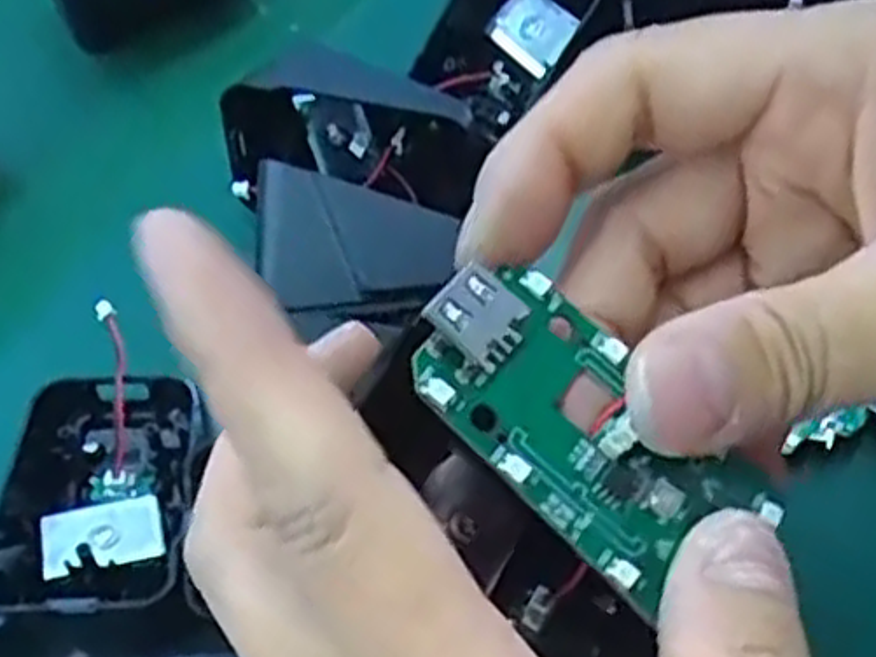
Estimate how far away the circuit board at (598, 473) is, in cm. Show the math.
Endpoints: (436, 295), (684, 537)
Real size ≈ 5.2 cm
Size in pixels = √((684 − 436)² + (537 − 295)²) = 347 px
Focal length ≈ 1090 px
Depth = focal length × real size ÷ size in pixels = 1090 × 5.2 ÷ 347 = 16.3 cm
